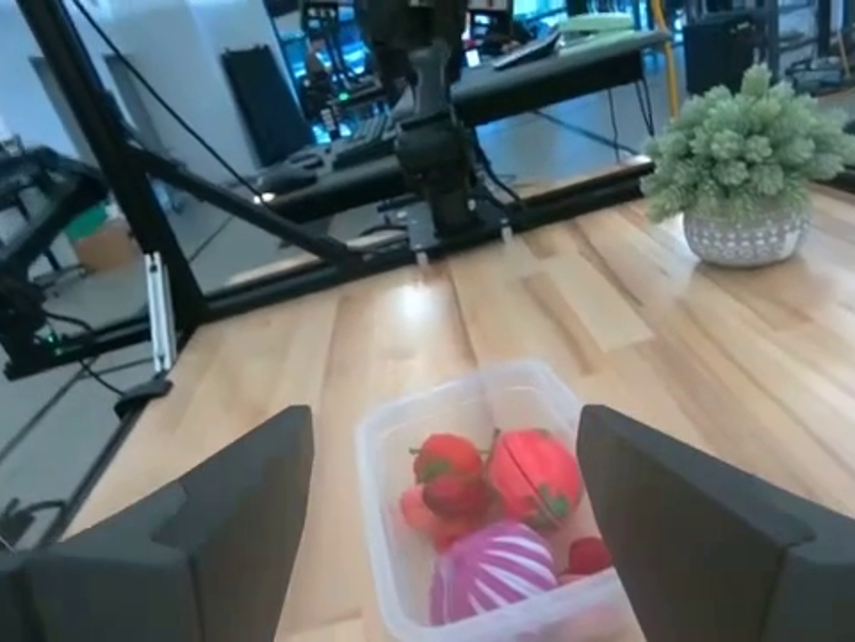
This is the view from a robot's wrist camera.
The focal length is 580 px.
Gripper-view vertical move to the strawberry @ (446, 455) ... down
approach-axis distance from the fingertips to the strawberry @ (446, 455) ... 0.185 m
